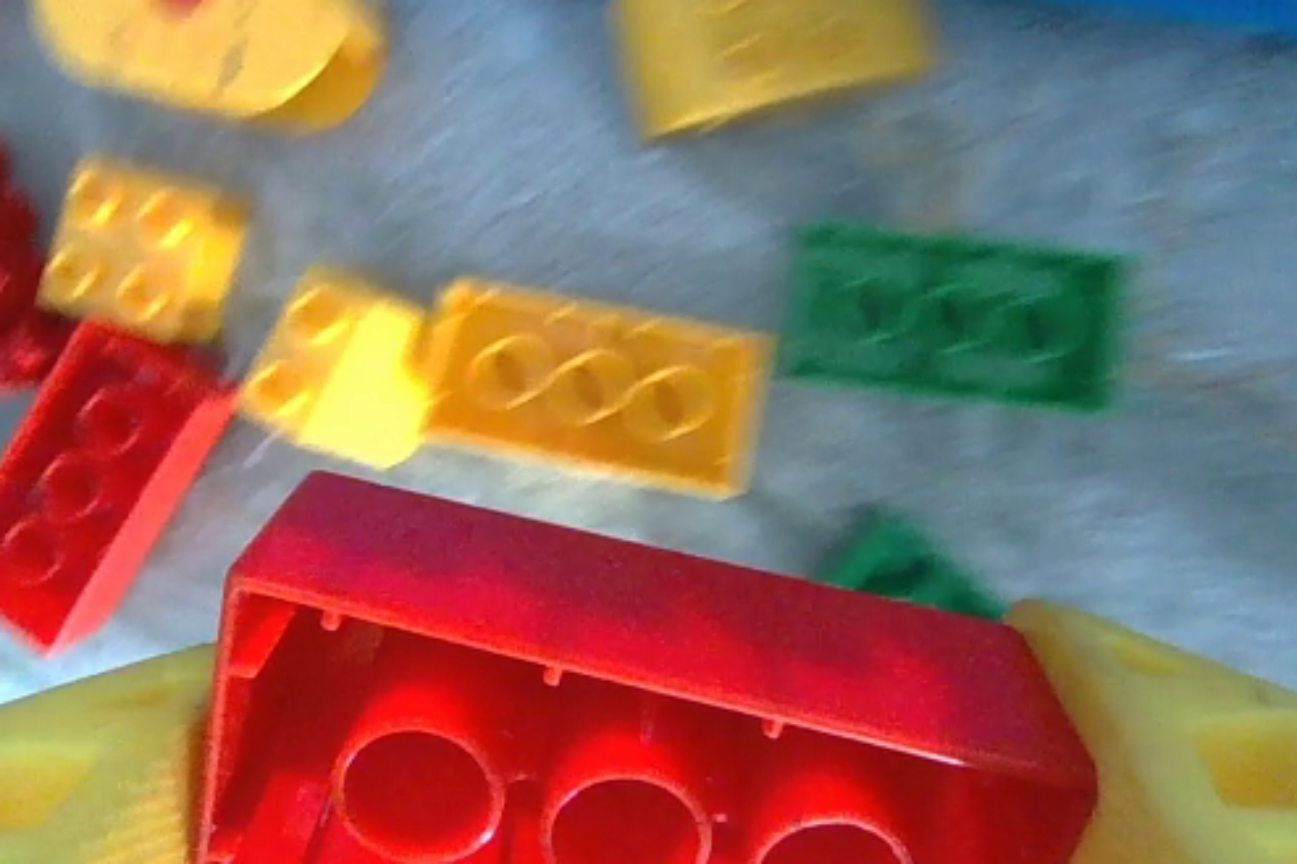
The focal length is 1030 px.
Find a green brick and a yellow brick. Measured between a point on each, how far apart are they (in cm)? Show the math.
Green brick: at (954, 316), depth ≈ 19.9 cm
Yellow brick: at (725, 35), depth ≈ 20.3 cm
Difference in the image plane ≈ 7.1 cm
Depth difference = 20.3 - 19.9 = 0.4 cm
Total distance = √(difference in the image plane² + depth difference²) = √(7.1² + 0.4²) = 7.1 cm
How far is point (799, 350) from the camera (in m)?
0.20
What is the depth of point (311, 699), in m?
0.08
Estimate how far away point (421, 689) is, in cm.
7.3
